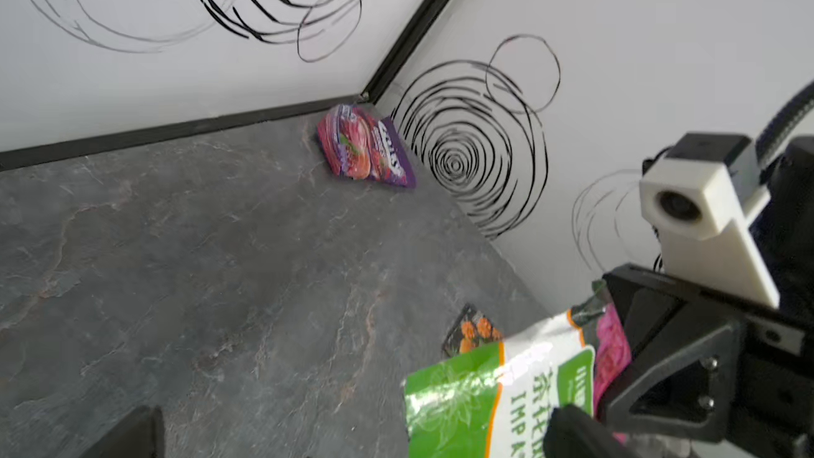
Q: Distance the end effector must still advance to draw even with the flower-field packet seen at (484, 401)?
A: 39 mm
Q: What left-right shift would put the TCP in line with the flower-field packet seen at (484, 401)?
A: right 47 mm
